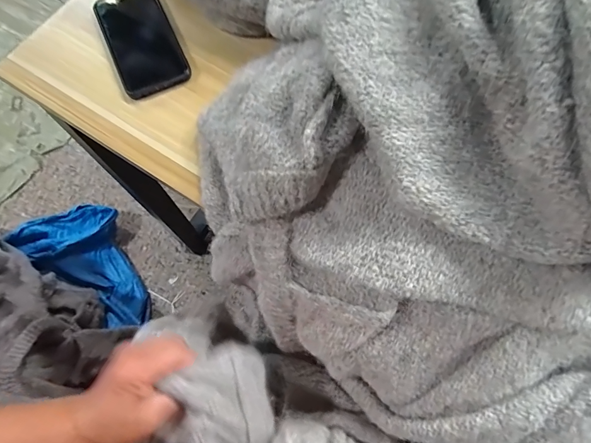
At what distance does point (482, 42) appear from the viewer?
23.1 centimetres

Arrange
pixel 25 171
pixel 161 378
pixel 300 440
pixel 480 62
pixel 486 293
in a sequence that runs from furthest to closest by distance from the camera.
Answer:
1. pixel 25 171
2. pixel 300 440
3. pixel 161 378
4. pixel 486 293
5. pixel 480 62

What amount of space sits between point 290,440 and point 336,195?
0.733 ft

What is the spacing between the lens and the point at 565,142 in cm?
21.3

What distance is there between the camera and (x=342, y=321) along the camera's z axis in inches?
11.30

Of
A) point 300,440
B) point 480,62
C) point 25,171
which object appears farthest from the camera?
point 25,171

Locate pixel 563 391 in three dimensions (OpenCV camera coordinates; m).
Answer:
(0.197, 0.126, 0.281)

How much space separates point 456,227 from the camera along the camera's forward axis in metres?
0.25

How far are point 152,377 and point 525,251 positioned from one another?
0.28m

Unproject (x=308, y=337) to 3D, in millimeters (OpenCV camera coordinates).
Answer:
(11, 100, 323)

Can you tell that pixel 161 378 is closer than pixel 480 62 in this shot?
No

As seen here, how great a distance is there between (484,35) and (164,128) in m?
0.33

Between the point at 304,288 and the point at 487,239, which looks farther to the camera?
the point at 304,288

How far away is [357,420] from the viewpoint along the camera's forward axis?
0.37m

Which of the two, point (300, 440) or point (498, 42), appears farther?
point (300, 440)

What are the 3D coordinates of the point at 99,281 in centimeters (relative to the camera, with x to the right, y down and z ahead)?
(-54.8, 16.8, 103.6)

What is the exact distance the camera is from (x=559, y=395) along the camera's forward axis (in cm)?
28.0

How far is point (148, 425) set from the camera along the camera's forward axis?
290mm

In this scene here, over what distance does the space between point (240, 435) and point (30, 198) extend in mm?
1150

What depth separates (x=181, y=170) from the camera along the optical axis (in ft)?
1.37

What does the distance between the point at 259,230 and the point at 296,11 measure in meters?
0.19

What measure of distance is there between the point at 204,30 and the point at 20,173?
99.9 centimetres

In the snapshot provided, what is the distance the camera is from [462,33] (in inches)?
9.19
